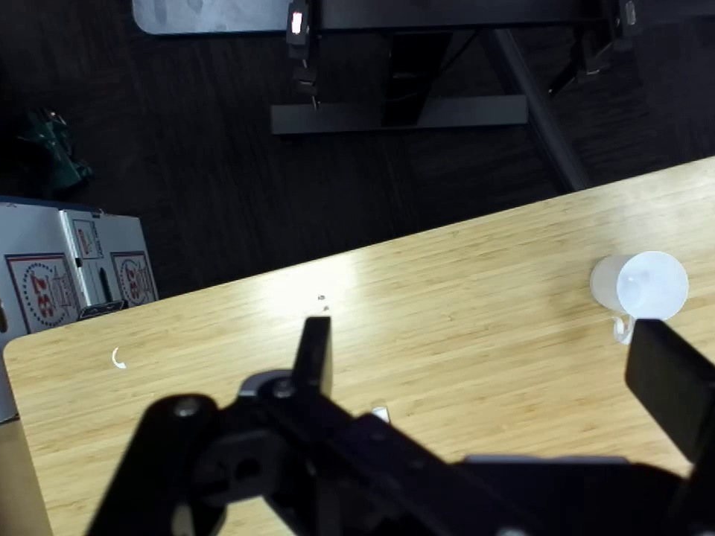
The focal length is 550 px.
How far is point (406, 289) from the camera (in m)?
0.649
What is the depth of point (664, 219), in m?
0.638
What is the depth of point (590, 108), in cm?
137.4
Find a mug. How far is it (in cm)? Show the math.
Pixel: (652, 286)
Edge pixels: (604, 307), (680, 263)
Apparent span = sqrt((680 - 604)**2 + (307 - 263)**2) = 88 px
True span ~ 9.0 cm
Depth = focal length * true span / apparent span = 550 * 9.0 / 88 = 56.2 cm
